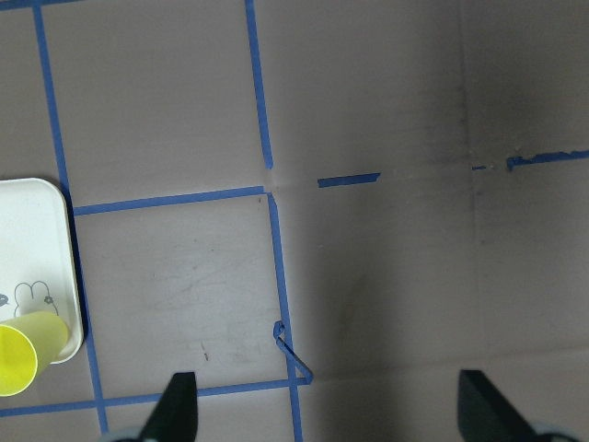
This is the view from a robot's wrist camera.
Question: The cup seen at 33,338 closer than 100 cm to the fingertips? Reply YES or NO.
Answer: YES

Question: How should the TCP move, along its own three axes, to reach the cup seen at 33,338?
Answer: left 28.6 cm, down 9.2 cm, forward 27.3 cm

